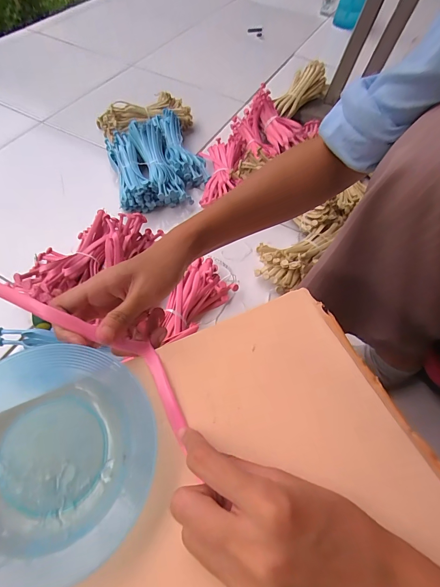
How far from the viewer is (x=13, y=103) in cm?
110.9

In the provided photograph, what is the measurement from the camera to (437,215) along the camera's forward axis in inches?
9.55

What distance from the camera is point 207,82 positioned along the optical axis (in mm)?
1339

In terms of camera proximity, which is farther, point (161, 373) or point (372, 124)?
point (372, 124)

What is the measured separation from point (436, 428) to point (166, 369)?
1.513 feet

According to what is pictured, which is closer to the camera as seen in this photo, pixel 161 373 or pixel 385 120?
pixel 161 373

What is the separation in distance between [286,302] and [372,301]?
0.132m

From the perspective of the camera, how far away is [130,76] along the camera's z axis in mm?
919

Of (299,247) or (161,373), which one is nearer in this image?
(161,373)

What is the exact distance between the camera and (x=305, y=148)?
0.328 metres

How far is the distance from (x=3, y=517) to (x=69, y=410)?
0.214 ft

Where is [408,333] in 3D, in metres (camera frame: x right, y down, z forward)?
(0.207, 0.045, 0.382)

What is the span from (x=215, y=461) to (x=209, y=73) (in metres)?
1.497

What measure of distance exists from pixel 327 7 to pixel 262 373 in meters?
1.552

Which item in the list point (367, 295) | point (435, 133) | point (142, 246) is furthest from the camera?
point (142, 246)

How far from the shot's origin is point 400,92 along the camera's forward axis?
0.817 ft

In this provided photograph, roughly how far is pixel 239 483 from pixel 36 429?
0.135 metres

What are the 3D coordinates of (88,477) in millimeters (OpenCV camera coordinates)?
(-83, 115, 191)

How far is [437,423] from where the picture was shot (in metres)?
0.505

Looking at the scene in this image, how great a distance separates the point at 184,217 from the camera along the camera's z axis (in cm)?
69.8

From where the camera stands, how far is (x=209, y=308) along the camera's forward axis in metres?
0.549

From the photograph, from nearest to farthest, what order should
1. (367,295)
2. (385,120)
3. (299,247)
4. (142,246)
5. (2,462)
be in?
(2,462) → (385,120) → (367,295) → (142,246) → (299,247)

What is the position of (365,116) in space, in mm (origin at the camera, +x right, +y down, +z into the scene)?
(114, -140, 269)
